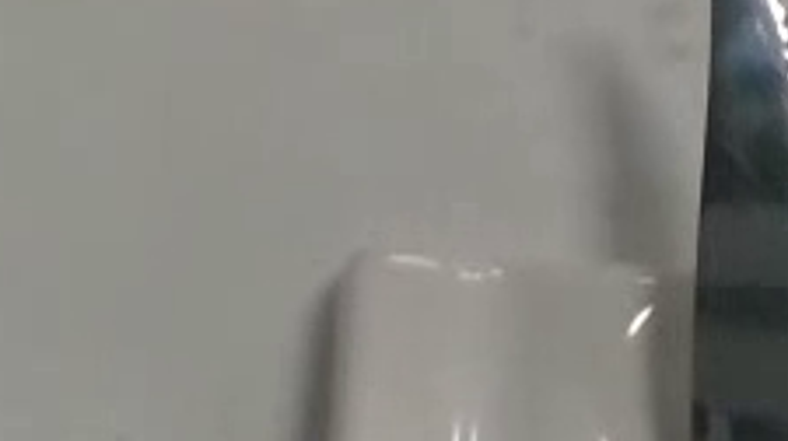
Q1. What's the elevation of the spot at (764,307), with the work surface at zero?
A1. 0.03 m

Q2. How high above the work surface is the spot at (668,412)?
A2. 0.02 m

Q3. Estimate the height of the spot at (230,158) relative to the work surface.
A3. 0.00 m

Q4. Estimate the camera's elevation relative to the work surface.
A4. 0.29 m

